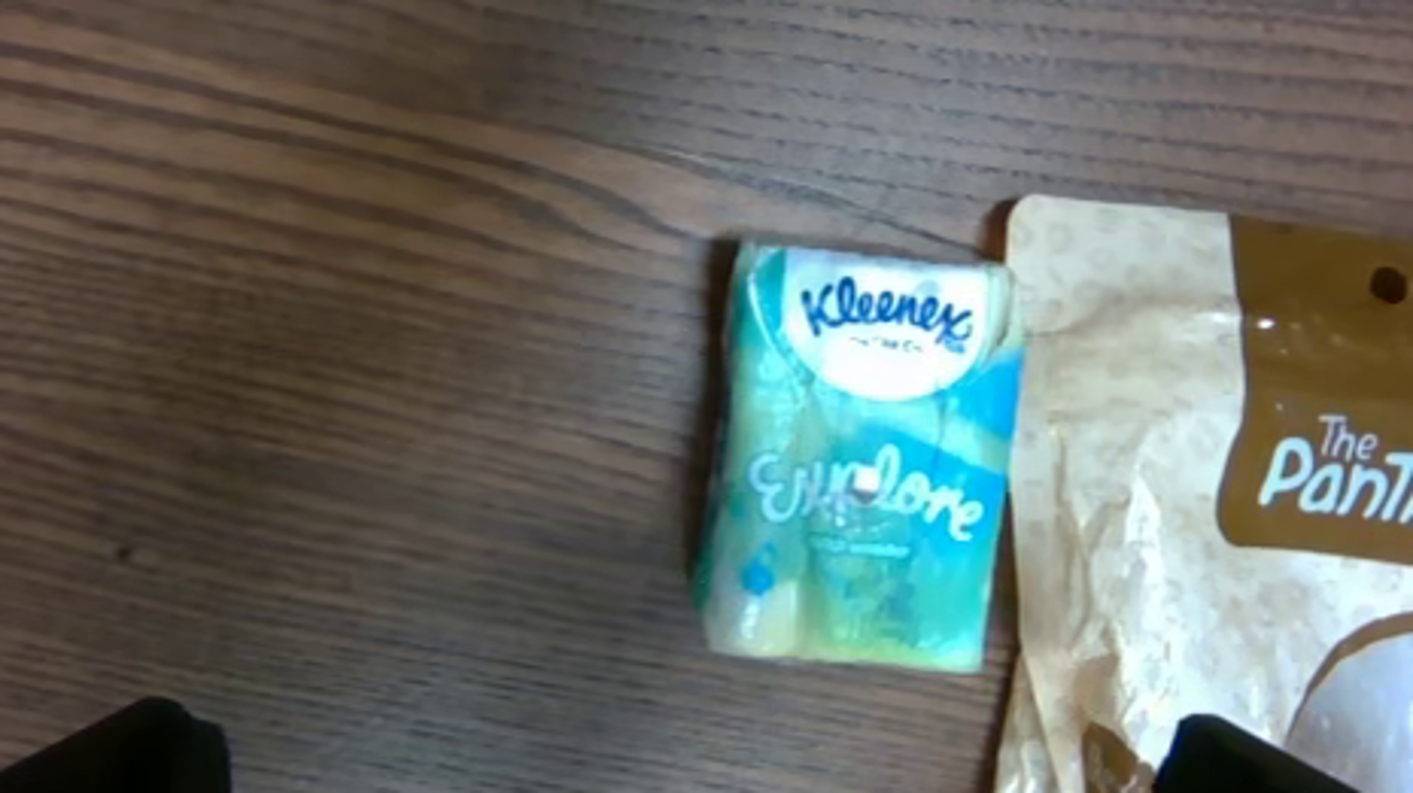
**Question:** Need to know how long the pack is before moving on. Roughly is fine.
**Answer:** Approximately 0.07 metres

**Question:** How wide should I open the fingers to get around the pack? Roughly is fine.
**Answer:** Approximately 0.05 metres

